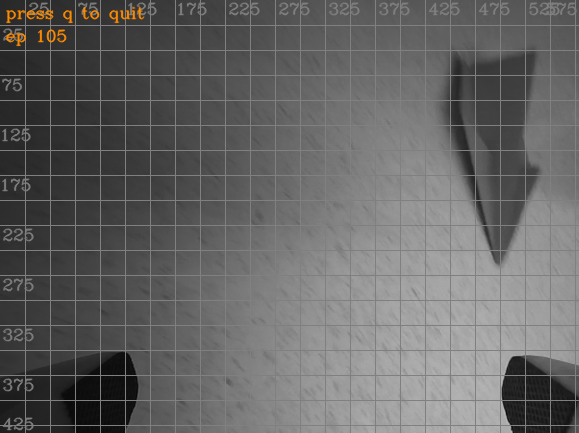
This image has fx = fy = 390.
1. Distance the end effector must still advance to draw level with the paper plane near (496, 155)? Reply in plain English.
Around 287 millimeters forward.
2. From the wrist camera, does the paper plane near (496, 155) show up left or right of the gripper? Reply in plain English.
I'm going with right.
